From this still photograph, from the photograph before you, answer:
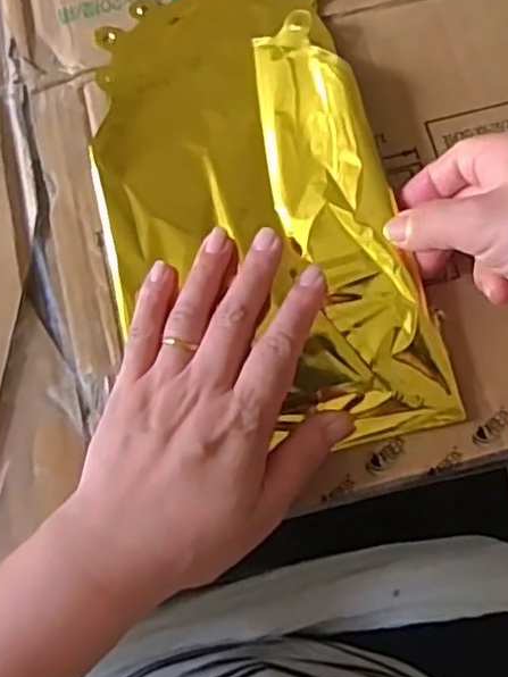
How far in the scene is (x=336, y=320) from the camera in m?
0.353

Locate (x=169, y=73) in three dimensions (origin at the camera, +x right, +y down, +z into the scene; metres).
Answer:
(-0.045, -0.143, 0.372)

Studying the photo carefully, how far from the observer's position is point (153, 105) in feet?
1.205

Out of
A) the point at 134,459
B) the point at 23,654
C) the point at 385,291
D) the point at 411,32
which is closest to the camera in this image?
the point at 23,654

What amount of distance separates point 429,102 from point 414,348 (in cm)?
13.5

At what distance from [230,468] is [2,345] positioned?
134mm

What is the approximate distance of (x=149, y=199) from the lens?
1.185 ft

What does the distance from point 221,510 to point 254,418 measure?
39 mm

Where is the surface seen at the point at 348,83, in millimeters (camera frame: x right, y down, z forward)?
(49, -132, 355)

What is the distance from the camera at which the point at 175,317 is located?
13.21 inches

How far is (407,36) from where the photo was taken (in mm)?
381

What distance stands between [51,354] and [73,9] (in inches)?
7.78

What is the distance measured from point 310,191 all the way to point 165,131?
82 millimetres

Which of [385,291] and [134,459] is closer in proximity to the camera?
[134,459]

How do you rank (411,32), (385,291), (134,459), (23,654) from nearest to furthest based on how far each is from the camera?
1. (23,654)
2. (134,459)
3. (385,291)
4. (411,32)

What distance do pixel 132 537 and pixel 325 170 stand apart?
19.2 centimetres

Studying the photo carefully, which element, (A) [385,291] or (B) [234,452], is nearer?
(B) [234,452]

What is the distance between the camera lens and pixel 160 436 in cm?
31.6

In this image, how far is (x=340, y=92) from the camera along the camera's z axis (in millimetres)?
356

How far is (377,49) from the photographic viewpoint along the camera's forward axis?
37.9 cm

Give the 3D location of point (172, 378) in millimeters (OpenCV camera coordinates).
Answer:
(-36, 17, 327)

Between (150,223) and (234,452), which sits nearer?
(234,452)

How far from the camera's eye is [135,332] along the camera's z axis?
1.114ft
